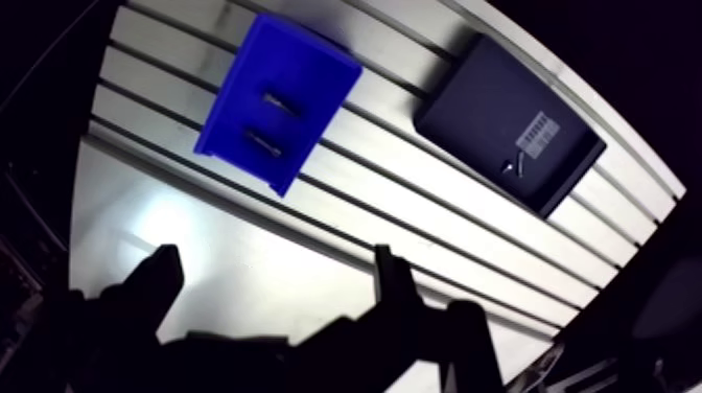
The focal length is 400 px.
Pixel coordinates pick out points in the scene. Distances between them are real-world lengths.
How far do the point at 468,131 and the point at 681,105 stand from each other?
1542mm

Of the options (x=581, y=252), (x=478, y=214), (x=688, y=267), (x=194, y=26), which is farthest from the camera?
(x=688, y=267)

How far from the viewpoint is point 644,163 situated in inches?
17.68

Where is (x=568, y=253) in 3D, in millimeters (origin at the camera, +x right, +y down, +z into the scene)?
(325, 67, 520)

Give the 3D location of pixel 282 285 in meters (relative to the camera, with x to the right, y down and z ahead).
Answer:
(-0.087, 0.107, 0.534)

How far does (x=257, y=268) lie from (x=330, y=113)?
0.840ft

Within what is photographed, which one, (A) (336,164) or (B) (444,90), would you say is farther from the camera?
(A) (336,164)

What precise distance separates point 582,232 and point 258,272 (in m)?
0.457

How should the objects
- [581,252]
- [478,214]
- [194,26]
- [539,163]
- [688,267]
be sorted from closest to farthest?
1. [194,26]
2. [539,163]
3. [478,214]
4. [581,252]
5. [688,267]

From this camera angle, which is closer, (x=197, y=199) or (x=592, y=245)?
(x=197, y=199)

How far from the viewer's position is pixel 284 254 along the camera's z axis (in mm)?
506

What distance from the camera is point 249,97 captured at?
40.7 centimetres

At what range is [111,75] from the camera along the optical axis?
392 mm

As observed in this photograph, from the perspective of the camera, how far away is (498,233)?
507 mm

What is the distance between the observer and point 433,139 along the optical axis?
412 mm

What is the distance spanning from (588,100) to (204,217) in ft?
1.614

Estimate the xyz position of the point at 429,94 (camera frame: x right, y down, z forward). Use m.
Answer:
(0.090, -0.123, 0.418)

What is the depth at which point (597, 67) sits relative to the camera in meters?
1.166

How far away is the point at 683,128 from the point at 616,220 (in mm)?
1367

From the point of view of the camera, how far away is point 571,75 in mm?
388

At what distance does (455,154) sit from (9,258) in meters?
1.905

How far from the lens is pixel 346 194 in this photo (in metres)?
0.482

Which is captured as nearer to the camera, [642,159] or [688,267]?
[642,159]
